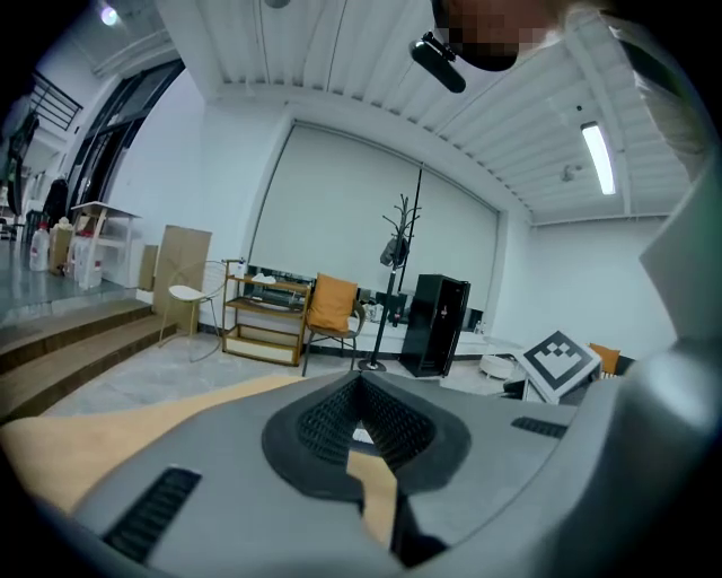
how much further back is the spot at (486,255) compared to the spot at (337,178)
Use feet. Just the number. 2.2
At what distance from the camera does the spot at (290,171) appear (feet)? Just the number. 5.3
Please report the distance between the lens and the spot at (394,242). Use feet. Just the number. 5.3
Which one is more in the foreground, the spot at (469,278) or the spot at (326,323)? spot at (326,323)
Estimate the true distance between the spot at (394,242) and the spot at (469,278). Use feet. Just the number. 5.2
